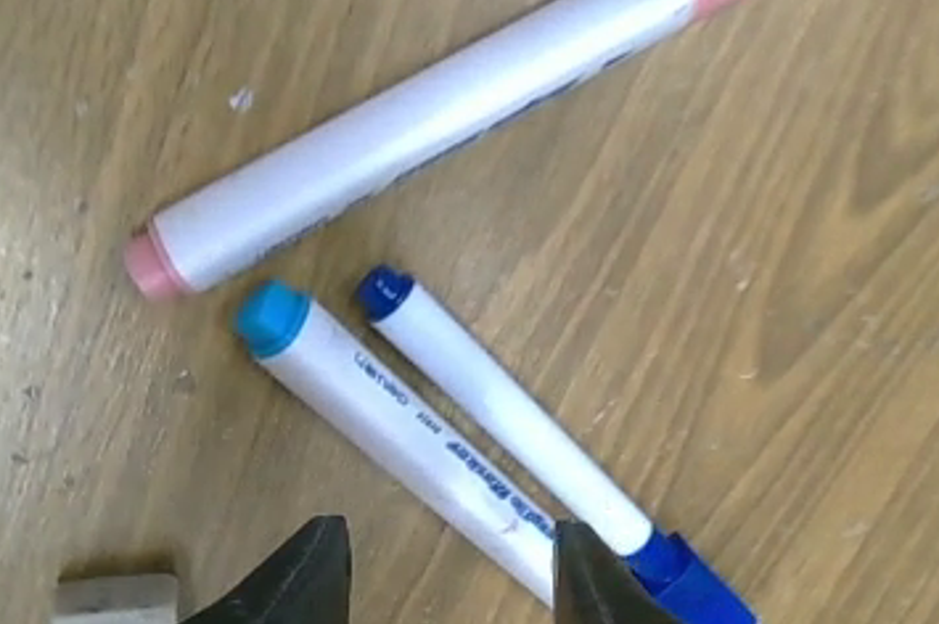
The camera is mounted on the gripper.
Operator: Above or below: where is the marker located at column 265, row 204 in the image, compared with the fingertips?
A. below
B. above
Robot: B.
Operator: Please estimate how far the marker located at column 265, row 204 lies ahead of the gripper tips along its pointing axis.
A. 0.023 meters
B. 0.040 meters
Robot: B.
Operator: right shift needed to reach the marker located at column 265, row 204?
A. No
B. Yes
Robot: A.
